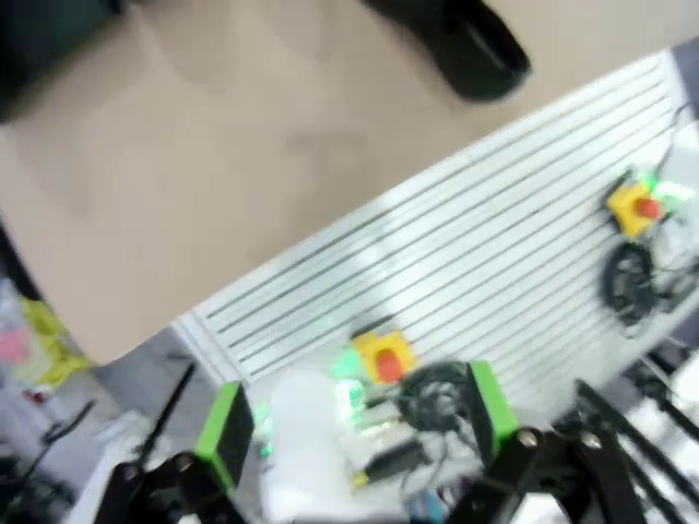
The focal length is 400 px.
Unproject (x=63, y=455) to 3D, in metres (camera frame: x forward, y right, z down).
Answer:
(1.568, -1.588, 1.019)

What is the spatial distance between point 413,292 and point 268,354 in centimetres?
25.4

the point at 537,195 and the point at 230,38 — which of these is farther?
the point at 537,195

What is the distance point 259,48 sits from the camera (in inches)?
14.58

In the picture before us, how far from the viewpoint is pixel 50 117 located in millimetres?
357

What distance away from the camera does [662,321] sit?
678 mm

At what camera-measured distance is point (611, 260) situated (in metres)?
0.62

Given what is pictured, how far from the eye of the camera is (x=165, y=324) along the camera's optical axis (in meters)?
0.45

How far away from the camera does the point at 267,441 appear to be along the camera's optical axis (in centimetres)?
64.0

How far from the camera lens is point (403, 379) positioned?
64.9cm

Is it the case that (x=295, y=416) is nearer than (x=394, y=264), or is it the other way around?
(x=295, y=416)

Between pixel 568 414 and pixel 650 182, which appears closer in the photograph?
pixel 650 182

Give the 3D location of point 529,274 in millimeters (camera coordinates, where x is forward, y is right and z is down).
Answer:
(627, 296, 9)

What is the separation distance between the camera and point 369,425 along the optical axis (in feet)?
1.98

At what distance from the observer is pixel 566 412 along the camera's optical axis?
0.72m

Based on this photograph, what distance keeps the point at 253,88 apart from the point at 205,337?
0.40 m

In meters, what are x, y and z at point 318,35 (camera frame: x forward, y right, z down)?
(0.372, -0.039, -0.251)

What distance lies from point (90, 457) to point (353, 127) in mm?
2140

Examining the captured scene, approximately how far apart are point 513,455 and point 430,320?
55.2 centimetres

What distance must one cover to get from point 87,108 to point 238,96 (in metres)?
0.19

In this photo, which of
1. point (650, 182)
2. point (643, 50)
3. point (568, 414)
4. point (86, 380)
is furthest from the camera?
point (86, 380)

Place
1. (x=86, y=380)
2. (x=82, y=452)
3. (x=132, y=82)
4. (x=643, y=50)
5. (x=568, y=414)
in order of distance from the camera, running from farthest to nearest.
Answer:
(x=82, y=452) → (x=86, y=380) → (x=568, y=414) → (x=643, y=50) → (x=132, y=82)

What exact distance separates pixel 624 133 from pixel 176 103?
2.323 feet
